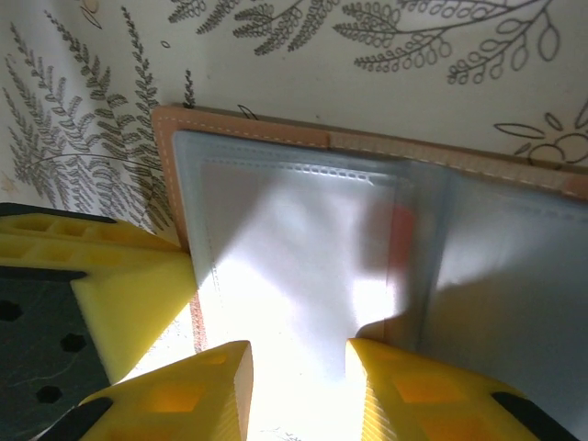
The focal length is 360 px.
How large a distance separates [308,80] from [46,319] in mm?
89

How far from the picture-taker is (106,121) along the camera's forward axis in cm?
12.8

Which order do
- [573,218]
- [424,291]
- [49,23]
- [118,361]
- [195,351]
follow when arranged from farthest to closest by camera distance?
[195,351], [49,23], [118,361], [424,291], [573,218]

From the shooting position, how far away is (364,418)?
76 mm

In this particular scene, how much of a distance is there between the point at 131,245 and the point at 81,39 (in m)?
0.07

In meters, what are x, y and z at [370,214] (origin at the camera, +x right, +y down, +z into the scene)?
(0.016, -0.001, 0.079)

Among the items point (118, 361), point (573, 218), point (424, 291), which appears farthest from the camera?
point (118, 361)

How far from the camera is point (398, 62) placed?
0.07 metres

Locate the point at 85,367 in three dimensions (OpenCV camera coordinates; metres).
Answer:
(-0.059, 0.042, 0.100)

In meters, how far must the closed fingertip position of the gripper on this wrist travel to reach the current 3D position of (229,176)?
0.05

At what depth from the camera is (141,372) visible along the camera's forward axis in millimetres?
200

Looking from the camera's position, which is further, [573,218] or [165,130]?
[165,130]

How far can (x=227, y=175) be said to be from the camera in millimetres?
96

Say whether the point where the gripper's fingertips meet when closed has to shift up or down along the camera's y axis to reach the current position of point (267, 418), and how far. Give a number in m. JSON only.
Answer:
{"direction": "down", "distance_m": 0.044}

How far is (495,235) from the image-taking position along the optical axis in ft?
0.22

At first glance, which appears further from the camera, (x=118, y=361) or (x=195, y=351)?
(x=195, y=351)

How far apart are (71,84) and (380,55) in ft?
0.39

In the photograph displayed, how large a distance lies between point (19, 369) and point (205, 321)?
55 mm

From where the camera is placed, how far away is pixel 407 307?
0.276 feet

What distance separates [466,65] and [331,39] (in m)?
0.03

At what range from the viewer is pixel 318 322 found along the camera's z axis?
0.10m

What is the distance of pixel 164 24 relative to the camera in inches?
3.76

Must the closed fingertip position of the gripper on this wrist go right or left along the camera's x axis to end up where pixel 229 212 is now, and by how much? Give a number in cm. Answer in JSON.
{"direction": "left", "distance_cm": 2.0}

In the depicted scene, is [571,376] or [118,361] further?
[118,361]

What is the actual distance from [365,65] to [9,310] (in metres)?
0.10

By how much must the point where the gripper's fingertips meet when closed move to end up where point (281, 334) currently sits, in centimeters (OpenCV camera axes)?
(-0.6, 0.0, 1.9)

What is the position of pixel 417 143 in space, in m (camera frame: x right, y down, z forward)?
(0.024, -0.015, 0.071)
